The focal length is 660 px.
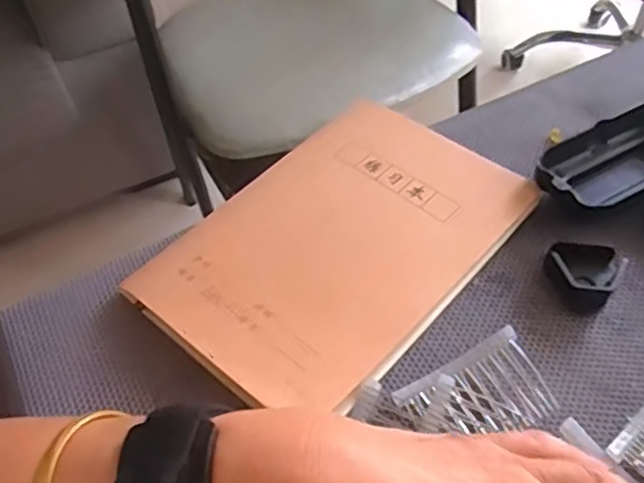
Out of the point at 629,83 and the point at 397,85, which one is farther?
the point at 397,85

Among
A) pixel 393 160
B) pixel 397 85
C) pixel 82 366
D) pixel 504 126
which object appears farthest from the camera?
pixel 397 85

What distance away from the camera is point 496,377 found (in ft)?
1.027

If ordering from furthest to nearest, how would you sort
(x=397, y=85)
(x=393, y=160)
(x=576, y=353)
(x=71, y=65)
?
(x=71, y=65) → (x=397, y=85) → (x=393, y=160) → (x=576, y=353)

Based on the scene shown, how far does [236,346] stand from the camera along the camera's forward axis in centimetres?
31.9

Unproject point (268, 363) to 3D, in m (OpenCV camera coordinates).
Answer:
(-0.025, 0.057, 0.310)

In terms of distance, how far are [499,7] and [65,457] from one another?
6.799 feet

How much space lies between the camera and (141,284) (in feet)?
1.159

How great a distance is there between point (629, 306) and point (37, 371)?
31.7 centimetres

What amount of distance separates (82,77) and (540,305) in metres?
0.991

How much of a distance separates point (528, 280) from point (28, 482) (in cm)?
25.6

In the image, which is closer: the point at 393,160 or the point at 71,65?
the point at 393,160

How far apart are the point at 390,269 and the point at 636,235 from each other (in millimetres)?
145

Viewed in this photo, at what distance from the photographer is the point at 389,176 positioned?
0.393 meters

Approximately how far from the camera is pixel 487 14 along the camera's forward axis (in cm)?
204.7

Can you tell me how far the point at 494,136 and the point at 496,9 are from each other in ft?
5.851

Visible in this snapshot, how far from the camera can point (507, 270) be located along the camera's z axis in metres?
0.360

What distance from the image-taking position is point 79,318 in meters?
0.362

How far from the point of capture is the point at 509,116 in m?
0.445

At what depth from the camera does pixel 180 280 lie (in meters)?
0.346

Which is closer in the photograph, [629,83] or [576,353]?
[576,353]

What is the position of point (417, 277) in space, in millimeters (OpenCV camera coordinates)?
(50, 19, 345)

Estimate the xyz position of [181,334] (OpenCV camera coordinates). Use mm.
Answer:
(-70, 47, 330)
